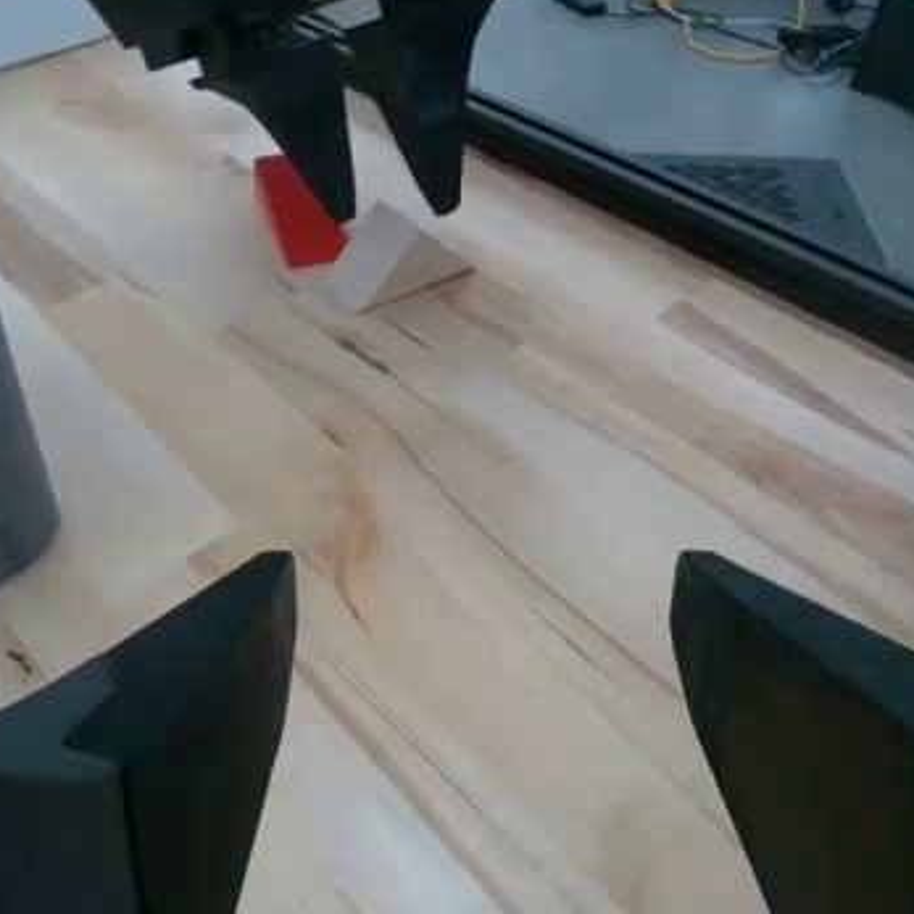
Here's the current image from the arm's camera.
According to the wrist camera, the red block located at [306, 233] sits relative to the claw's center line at 0.4 inches up.
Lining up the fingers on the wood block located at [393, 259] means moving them 0.7 inches to the left and 0.1 inches up.
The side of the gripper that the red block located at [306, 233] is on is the left.
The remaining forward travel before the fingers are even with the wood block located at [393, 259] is 10.2 inches.
